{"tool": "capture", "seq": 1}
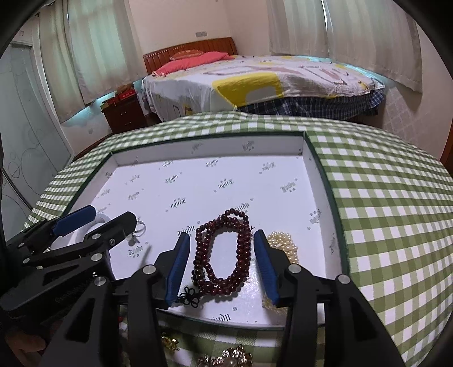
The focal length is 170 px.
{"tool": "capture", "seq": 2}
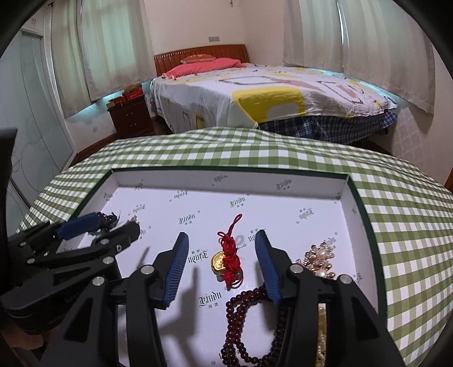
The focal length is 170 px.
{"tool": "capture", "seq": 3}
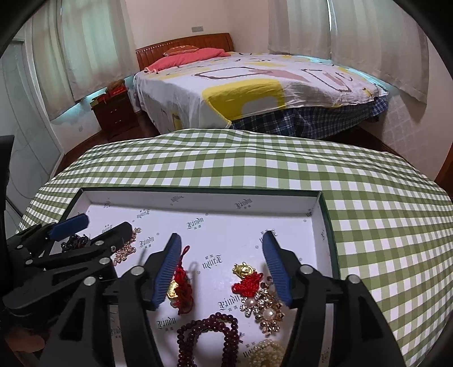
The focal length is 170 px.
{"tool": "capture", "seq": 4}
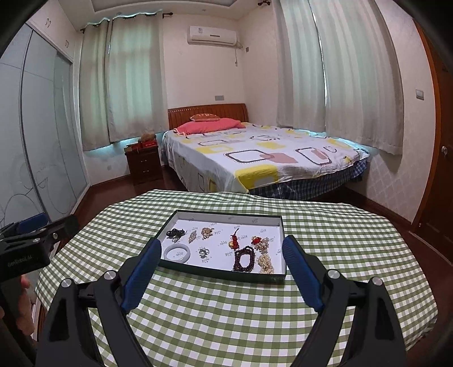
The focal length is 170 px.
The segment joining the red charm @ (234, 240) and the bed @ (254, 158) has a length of 22 in.
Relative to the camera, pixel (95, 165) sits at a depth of 82 in.
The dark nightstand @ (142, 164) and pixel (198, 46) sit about 83 in from each other.
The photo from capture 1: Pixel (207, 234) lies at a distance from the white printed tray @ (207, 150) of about 5 in.
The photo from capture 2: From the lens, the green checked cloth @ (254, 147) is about 10 in away.
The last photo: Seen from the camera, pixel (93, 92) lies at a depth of 63 in.
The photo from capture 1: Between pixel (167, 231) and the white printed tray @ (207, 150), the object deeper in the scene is the white printed tray @ (207, 150).
